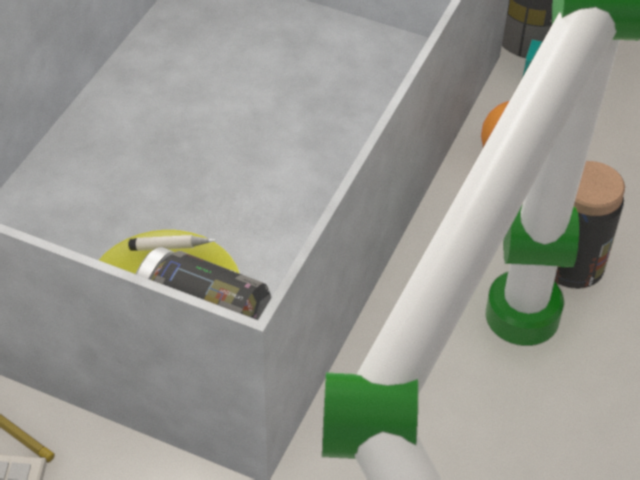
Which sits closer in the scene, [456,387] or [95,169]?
[456,387]

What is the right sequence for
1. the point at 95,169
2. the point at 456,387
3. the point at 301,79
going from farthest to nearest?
1. the point at 301,79
2. the point at 95,169
3. the point at 456,387

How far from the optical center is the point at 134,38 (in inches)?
58.36

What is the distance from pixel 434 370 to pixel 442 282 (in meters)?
0.379

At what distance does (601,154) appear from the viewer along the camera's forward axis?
137.9 cm

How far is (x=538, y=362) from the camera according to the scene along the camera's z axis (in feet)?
3.956

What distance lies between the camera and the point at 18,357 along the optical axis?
114.7 centimetres

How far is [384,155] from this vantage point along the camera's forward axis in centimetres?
112.1

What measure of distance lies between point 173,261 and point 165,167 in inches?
9.01

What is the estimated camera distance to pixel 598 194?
117.7 cm

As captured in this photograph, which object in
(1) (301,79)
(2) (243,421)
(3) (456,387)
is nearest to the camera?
(2) (243,421)

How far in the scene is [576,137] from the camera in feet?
3.300

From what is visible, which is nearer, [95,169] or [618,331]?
[618,331]

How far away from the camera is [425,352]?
823 millimetres

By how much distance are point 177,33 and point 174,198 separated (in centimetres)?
25.2

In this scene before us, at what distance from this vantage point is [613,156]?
54.24 inches

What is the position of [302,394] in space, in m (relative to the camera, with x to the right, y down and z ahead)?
(-0.015, 0.133, 1.130)

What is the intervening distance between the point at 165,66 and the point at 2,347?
432 mm

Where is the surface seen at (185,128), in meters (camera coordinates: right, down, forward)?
(-0.142, -0.118, 1.391)

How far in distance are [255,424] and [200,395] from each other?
0.165 feet

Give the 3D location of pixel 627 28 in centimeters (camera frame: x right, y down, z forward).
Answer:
(21.0, -14.5, 89.9)

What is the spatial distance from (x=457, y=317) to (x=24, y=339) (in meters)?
0.441

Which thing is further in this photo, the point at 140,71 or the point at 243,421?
the point at 140,71
